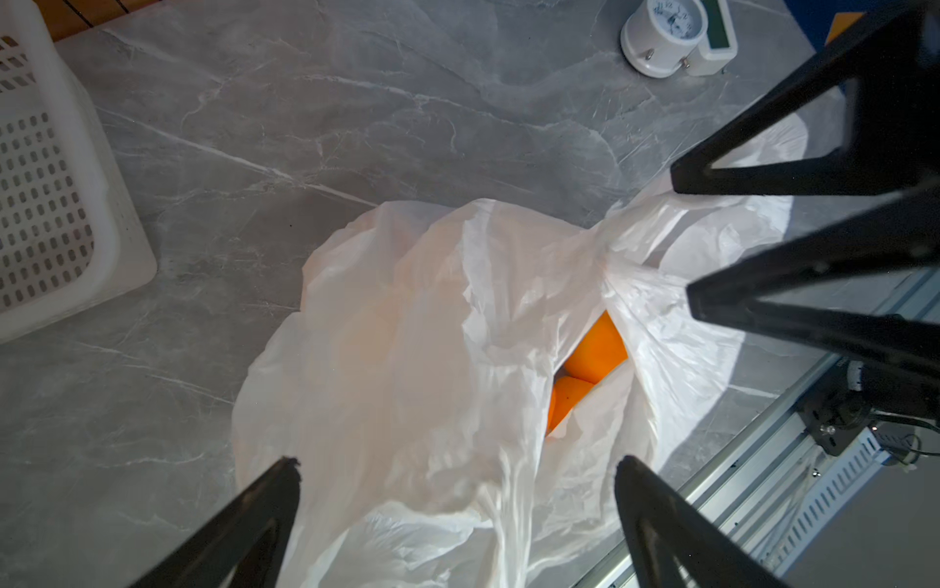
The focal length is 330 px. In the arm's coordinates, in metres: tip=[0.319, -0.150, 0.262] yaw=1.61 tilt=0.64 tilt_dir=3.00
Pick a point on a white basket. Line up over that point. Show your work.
White basket: at (76, 256)
Where the gripper would land: (422, 384)
Offset right in the image: about -0.317 m
Offset up in the image: about 0.113 m
Image right, in the arm's axes = (cos(yaw), sin(yaw)) = (cos(1.61), sin(1.61)) = (-0.039, 0.999)
Image up, in the arm's axes = (-sin(yaw), cos(yaw)) = (-0.999, -0.039)
Move = offset right * image right + offset up * image up = -0.317 * (-0.039, 0.999) + 0.113 * (-0.999, -0.039) = (-0.101, -0.321) m
Goal = tip + move = (0.319, -0.150) + (-0.101, -0.321) = (0.218, -0.471) m
Distance to move = sqrt((-0.101)^2 + (-0.321)^2) = 0.337 m
Already lined up (within 0.02 m)? 0.337 >= 0.02, so no
